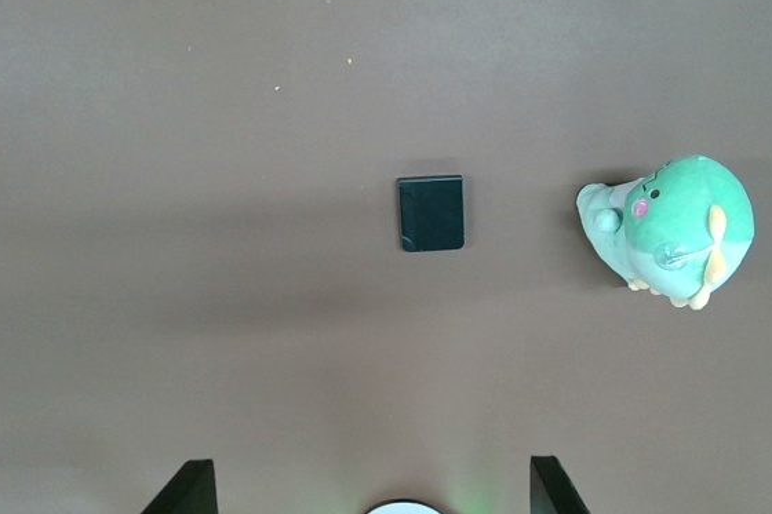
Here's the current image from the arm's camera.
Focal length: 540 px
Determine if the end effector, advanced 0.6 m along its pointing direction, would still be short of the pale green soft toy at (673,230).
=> no
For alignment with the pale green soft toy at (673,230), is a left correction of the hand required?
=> no
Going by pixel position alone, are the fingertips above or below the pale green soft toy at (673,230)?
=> below
